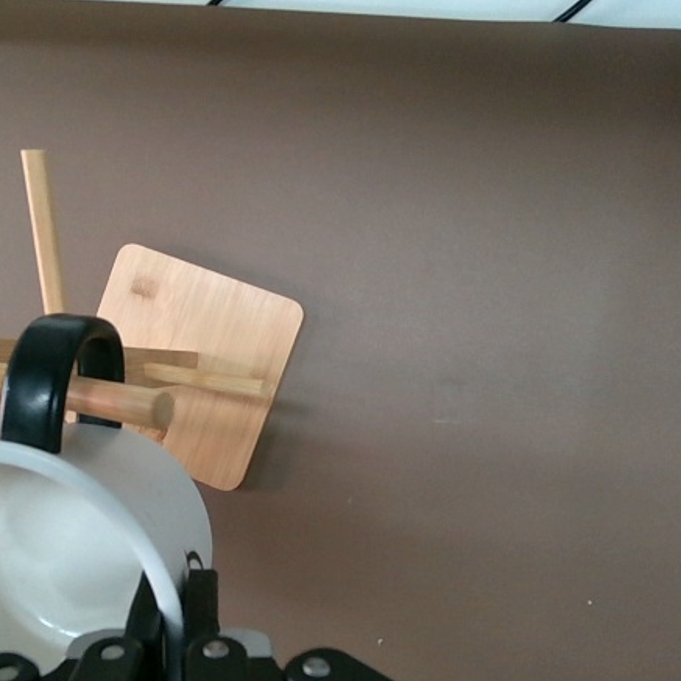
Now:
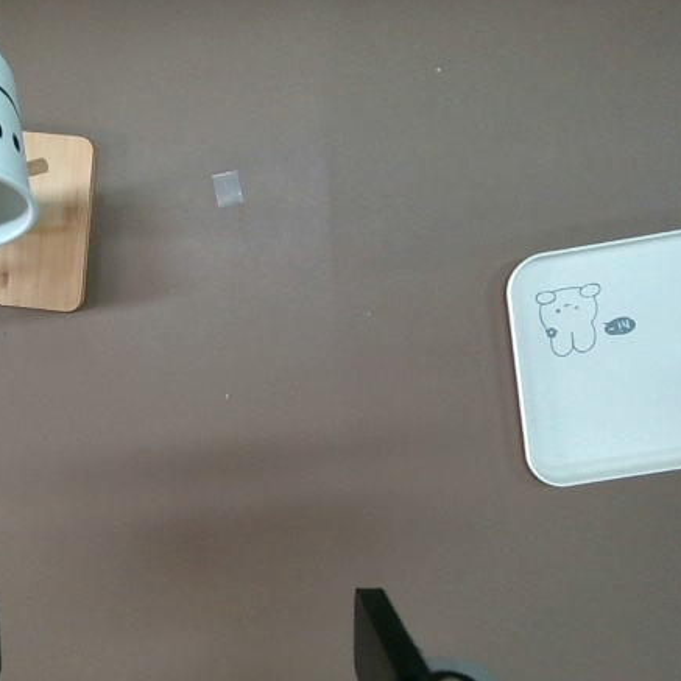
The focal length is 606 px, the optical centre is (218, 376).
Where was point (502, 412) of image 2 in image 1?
out of view
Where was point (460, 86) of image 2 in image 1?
out of view
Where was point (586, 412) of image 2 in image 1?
out of view
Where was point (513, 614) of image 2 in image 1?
out of view
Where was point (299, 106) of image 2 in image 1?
[567, 330]
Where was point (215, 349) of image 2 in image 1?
[381, 584]
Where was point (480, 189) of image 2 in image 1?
out of view
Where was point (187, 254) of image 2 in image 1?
[378, 465]
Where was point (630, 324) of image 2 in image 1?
out of view
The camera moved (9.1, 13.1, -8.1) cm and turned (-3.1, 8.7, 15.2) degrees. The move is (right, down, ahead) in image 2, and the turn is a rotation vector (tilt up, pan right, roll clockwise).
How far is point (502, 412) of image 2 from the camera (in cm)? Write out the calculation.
Match in image 1: out of view, so can't triangulate
Depth ≈ 56.6 cm
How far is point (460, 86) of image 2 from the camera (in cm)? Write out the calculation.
Match in image 1: out of view, so can't triangulate
Depth ≈ 53.8 cm
